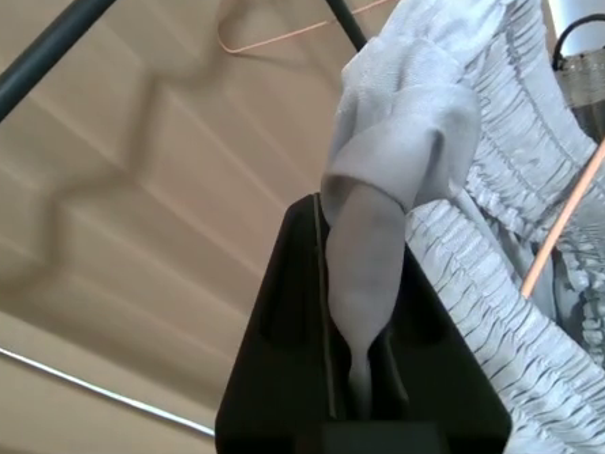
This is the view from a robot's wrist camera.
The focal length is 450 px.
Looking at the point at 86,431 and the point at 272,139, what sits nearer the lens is the point at 86,431.
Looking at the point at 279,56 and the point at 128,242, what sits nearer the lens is the point at 128,242.
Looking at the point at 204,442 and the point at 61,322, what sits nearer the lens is the point at 61,322.
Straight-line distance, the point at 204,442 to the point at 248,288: 27 centimetres.
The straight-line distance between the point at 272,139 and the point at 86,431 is 54 centimetres.
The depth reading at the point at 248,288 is 80 centimetres.
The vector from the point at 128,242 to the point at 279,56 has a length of 40 centimetres.
